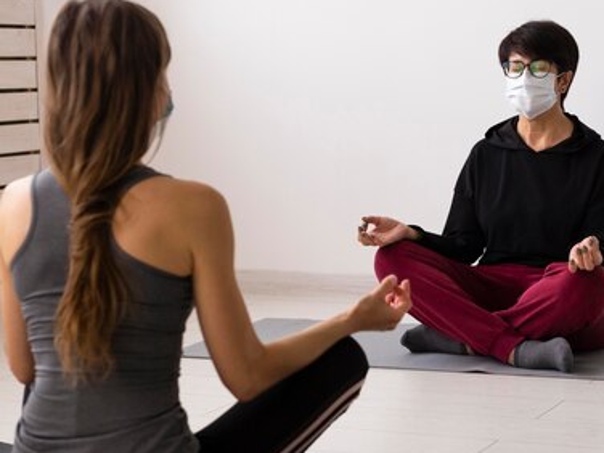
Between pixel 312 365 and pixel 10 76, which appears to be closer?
pixel 312 365

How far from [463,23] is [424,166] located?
51 centimetres

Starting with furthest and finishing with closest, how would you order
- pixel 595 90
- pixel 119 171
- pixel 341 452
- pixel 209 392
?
pixel 595 90, pixel 209 392, pixel 341 452, pixel 119 171

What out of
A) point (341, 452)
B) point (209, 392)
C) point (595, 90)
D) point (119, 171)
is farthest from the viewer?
point (595, 90)

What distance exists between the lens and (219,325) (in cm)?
226

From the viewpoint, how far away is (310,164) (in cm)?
548

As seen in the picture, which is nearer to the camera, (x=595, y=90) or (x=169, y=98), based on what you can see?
(x=169, y=98)

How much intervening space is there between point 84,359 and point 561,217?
2.27 metres

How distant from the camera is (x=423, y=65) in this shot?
5.23m

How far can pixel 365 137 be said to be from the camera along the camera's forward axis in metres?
5.37

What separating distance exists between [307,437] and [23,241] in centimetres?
54

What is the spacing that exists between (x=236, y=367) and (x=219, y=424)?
0.56 ft

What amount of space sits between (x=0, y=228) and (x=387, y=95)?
3065mm

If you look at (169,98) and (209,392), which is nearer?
(169,98)

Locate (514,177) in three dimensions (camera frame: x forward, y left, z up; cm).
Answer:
(433, -60, 14)

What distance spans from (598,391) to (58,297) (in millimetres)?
1790

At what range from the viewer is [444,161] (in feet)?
17.2

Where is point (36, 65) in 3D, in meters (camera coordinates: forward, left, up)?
(5.49, 0.94, 0.57)

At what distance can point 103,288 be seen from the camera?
2208 mm

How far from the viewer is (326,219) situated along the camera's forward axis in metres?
5.48

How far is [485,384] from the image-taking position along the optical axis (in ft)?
12.5

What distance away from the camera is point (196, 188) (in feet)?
7.39

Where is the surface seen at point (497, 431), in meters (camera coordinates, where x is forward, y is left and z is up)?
(3.29, -0.42, -0.44)
